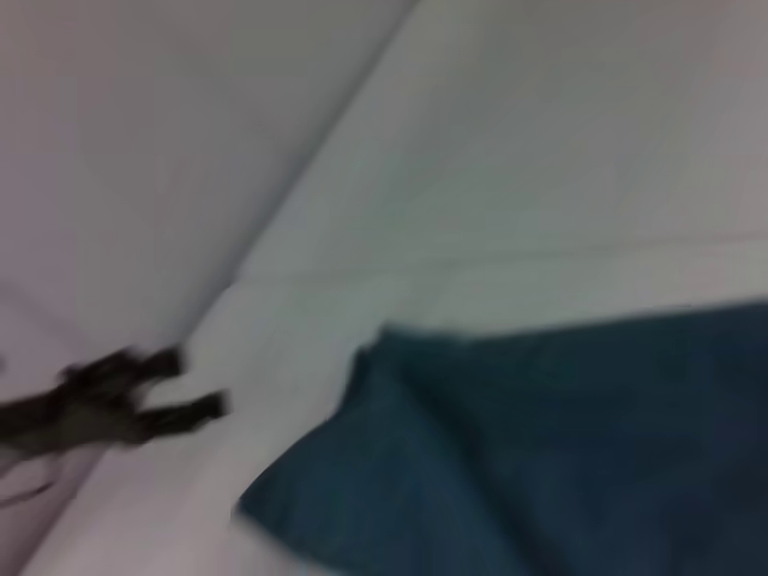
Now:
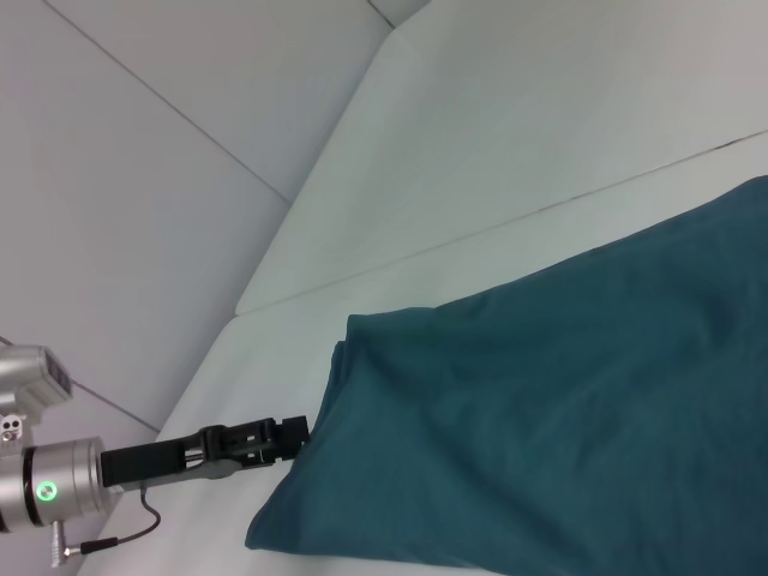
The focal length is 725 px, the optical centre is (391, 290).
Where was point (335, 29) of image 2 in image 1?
out of view
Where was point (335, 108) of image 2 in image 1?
[350, 74]
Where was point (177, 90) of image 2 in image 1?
[183, 35]
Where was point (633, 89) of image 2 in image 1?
[707, 135]
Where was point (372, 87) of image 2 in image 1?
[393, 57]
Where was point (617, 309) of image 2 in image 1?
[679, 405]
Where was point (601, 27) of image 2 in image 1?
[670, 50]
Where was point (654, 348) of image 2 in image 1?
[724, 468]
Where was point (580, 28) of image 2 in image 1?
[644, 45]
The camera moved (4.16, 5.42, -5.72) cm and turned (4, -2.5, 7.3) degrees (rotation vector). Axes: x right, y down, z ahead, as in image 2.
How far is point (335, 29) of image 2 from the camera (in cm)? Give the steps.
Same point in image 1: out of view, so can't triangulate
Depth by eye: about 116.3 cm
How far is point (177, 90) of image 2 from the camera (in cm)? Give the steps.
Same point in image 1: (183, 35)
Lens distortion: small
Corrected for the turn = (183, 35) rotated by (-4, 2.5, -7.3) degrees = (194, 119)
Shift in y = 119 - 90 = 29 px
Pixels from centre = 119 - 290 = -171 px
Depth = (focal length * move down - pixels from centre * move ahead) / shift = (725 * 5.42 - (-171) * (-5.72)) / 29 = (3929.5 - 978.12) / 29 = 2951.38 / 29 = 101.8 cm
